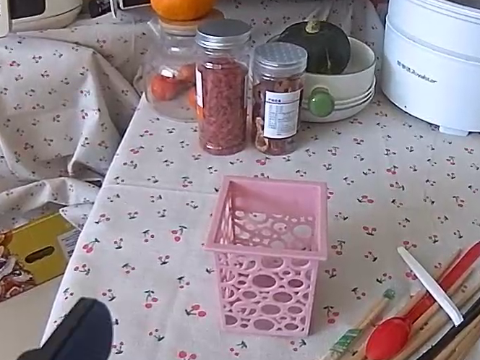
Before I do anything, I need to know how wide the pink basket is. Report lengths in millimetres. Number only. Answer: 67
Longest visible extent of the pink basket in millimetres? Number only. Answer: 119
